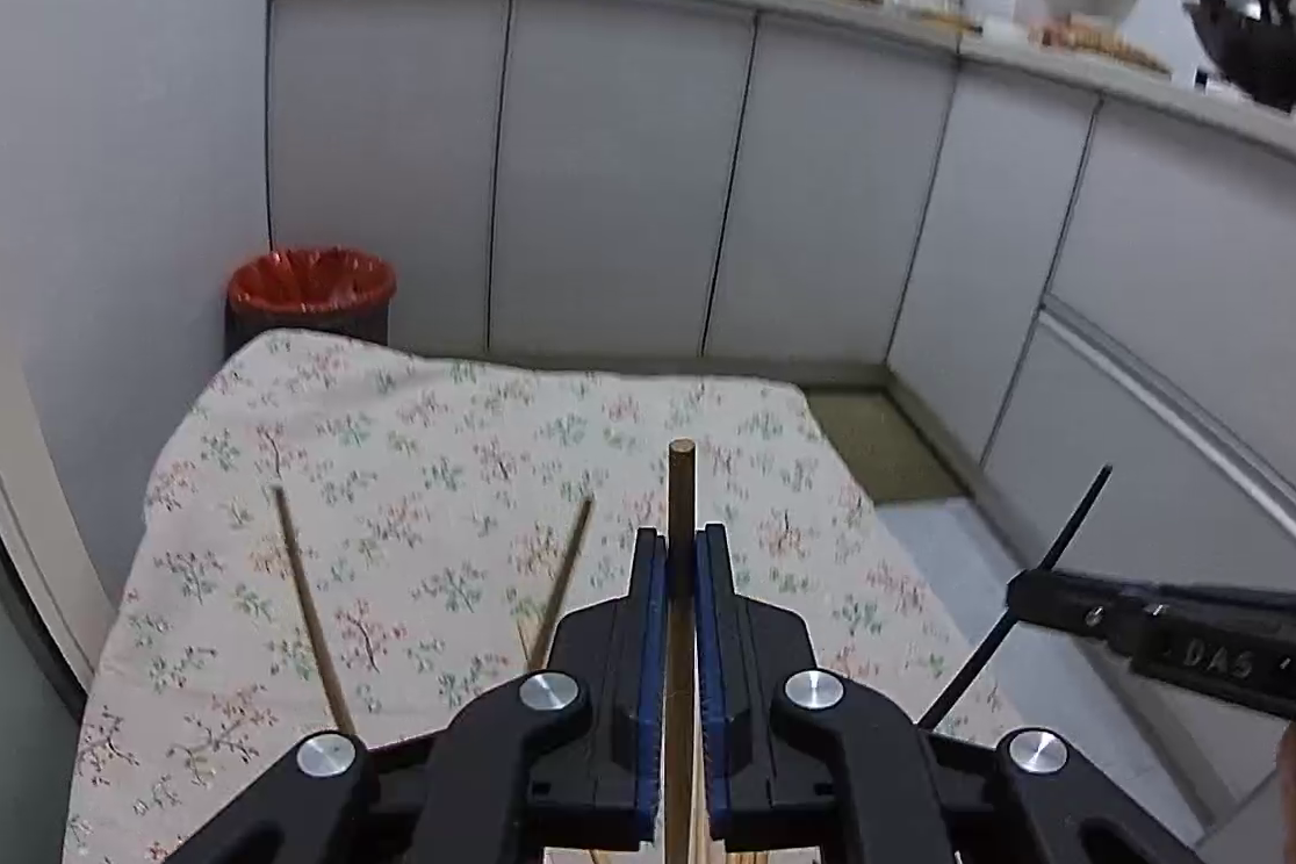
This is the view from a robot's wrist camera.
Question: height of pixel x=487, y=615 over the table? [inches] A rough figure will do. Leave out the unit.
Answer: 0

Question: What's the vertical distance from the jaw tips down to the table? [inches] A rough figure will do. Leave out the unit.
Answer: 11

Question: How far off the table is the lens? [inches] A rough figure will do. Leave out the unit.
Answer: 15

